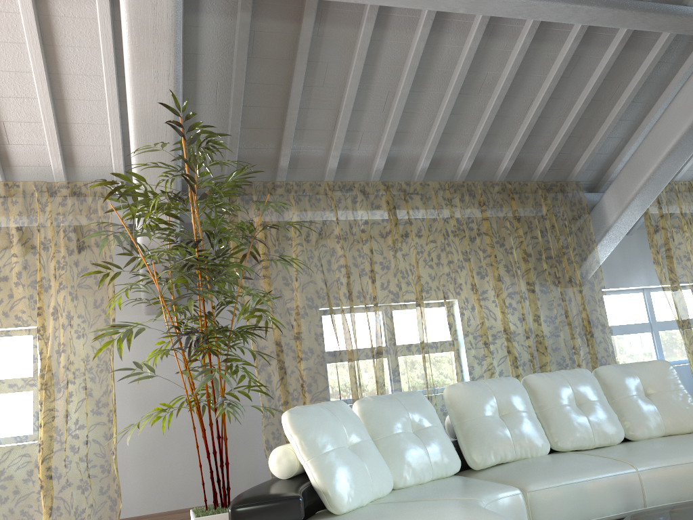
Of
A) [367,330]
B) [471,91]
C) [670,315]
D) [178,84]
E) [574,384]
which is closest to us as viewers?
[574,384]

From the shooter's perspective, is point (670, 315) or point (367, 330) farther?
point (367, 330)

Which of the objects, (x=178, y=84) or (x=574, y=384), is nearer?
(x=574, y=384)

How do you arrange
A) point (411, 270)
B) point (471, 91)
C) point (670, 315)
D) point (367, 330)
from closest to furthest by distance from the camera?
point (471, 91) → point (670, 315) → point (411, 270) → point (367, 330)

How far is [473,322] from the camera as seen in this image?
10341mm

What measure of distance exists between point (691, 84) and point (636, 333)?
3.08 meters

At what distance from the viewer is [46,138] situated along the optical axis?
4.27 m

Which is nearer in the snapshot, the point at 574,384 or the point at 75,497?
the point at 574,384

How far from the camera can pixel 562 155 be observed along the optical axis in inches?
227

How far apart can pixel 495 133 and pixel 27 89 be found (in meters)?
3.70

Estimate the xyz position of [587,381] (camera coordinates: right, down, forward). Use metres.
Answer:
(1.32, 0.66, 3.28)

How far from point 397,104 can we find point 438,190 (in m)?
6.21

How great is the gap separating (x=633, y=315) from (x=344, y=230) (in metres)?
5.29

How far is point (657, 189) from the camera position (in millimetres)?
5557

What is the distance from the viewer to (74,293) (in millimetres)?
10676

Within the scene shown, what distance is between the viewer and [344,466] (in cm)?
229

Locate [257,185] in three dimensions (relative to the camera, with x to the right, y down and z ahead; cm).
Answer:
(-164, -137, 1108)

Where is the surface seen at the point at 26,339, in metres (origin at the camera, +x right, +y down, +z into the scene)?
(-5.83, 1.45, 10.94)

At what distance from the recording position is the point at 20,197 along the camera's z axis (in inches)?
441

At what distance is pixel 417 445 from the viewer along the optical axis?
8.91 feet

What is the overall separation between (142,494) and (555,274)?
26.7 feet

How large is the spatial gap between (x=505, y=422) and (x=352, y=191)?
328 inches

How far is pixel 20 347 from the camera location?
11.0 meters
